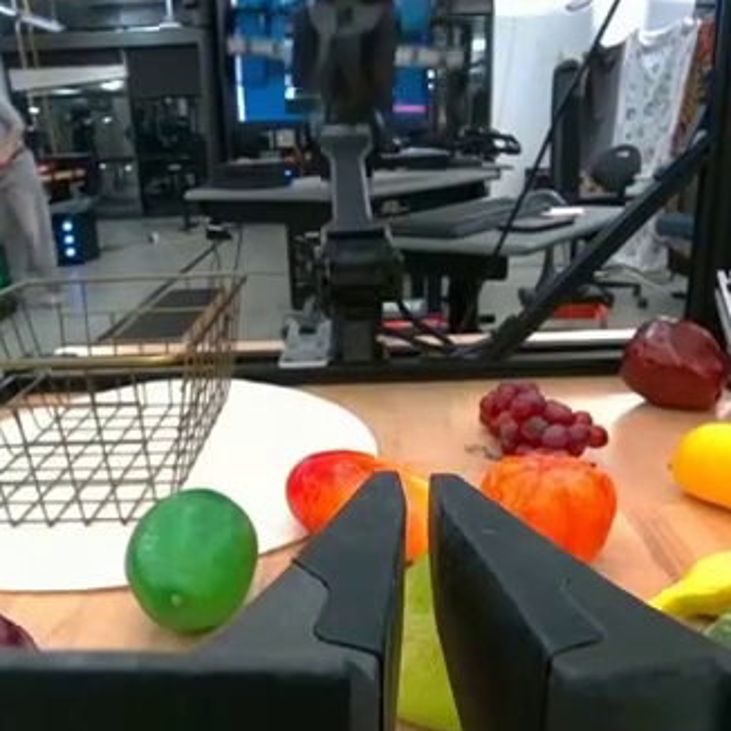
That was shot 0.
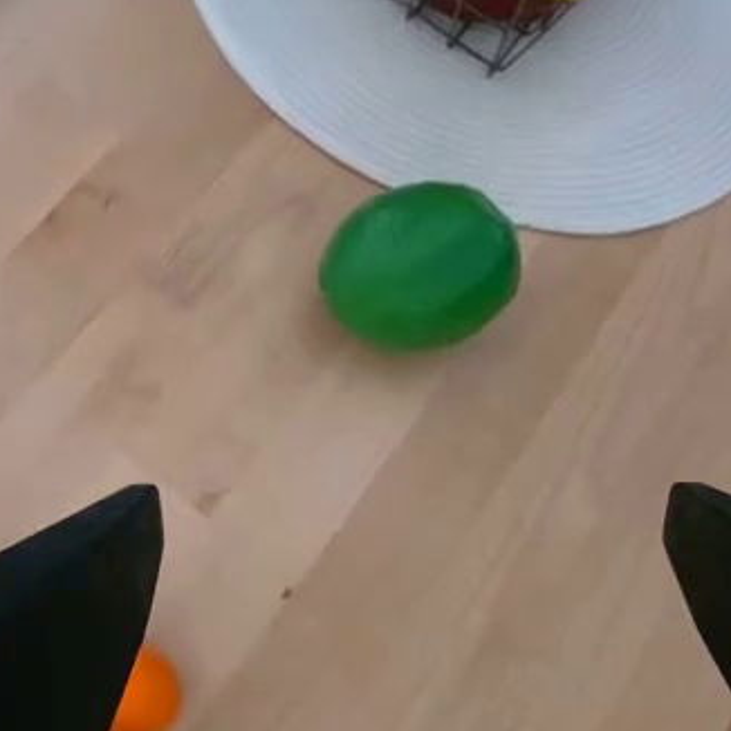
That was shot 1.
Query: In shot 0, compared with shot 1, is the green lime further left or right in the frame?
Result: left
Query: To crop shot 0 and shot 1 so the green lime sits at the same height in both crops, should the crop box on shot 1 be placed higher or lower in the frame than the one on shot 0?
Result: higher
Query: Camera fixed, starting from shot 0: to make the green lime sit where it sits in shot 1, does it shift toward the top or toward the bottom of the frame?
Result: toward the top
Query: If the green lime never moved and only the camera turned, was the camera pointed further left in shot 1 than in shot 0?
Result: yes
